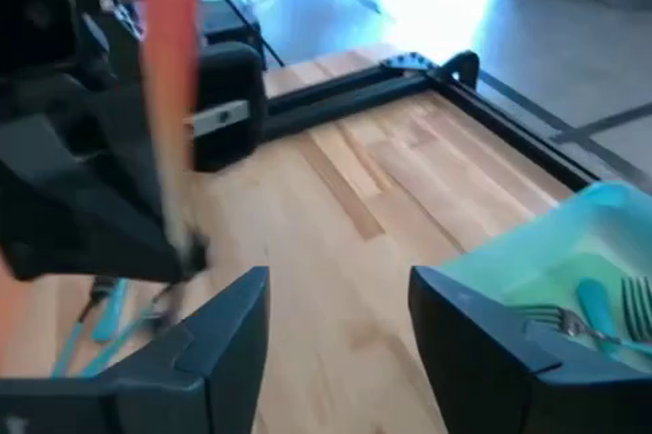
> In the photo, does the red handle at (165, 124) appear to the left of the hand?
Yep
